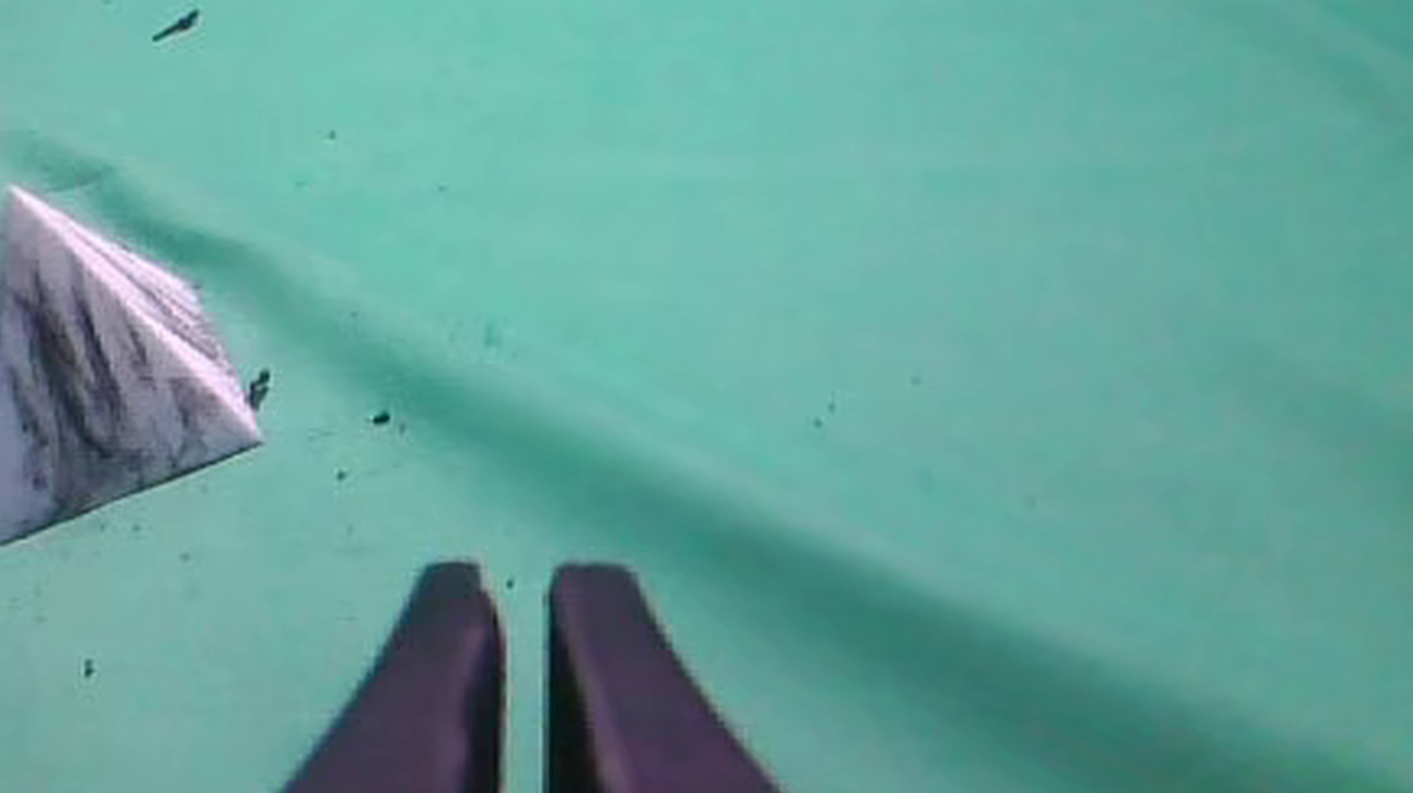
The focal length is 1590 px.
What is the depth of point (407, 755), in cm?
8.6
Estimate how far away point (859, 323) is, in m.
0.333
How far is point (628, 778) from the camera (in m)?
0.084
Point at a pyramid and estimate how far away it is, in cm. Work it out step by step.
Pixel: (86, 388)
Edge pixels: (7, 200), (119, 494)
Size in pixels = sqrt((119 - 7)^2 + (494 - 200)^2) = 315 px
Real size ≈ 6.3 cm
Distance = focal length * real size / size in pixels = 1590 * 6.3 / 315 = 31.8 cm
